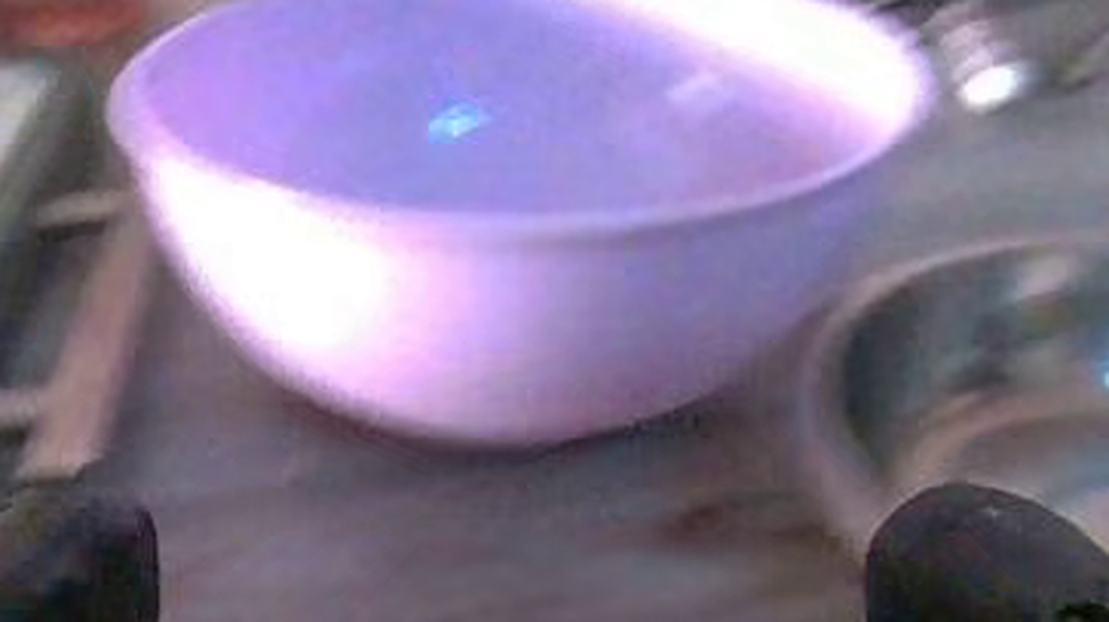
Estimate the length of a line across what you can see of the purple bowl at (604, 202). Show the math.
Physical span: about 11.3 cm
Edges: (145, 202), (874, 202)
Apparent span = 874 - 145 = 729 px
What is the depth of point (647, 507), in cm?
21.1
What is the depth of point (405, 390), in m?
0.193
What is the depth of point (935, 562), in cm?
9.0
